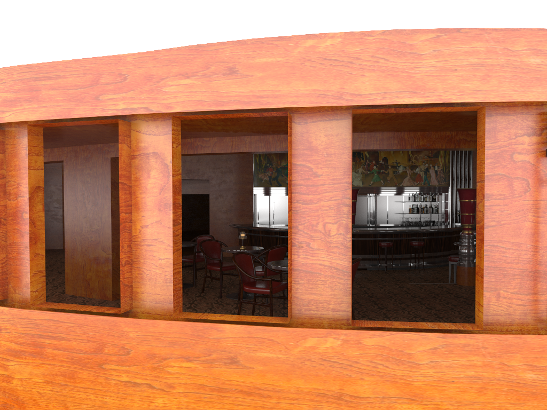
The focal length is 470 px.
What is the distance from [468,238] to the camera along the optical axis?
7.89 m

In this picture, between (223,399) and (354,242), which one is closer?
(223,399)

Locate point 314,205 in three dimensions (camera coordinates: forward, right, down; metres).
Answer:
(3.33, 0.29, -0.04)

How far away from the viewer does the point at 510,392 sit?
9.86ft

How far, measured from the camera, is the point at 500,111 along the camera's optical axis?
317 cm

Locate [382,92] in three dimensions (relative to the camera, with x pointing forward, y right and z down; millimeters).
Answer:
(3035, 700, -766)

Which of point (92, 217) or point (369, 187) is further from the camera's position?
point (369, 187)

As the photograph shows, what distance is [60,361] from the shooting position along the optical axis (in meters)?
3.62

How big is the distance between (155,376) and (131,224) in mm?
1136

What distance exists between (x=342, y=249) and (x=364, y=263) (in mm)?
9354

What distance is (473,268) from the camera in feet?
25.8

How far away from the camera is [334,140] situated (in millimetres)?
3297

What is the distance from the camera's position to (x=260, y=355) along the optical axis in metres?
3.21

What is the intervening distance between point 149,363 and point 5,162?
2141 mm

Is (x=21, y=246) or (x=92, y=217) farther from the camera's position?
(x=92, y=217)

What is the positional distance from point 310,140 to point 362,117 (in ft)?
4.86

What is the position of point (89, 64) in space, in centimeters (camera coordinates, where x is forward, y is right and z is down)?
(347, -135, -108)

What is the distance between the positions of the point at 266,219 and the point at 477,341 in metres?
12.6

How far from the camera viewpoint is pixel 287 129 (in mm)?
5430

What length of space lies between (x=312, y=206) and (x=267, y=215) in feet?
39.9

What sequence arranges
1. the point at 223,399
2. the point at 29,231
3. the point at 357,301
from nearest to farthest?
1. the point at 223,399
2. the point at 29,231
3. the point at 357,301

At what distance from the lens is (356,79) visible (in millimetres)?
3055

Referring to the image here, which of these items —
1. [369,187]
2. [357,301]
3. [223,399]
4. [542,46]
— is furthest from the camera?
[369,187]
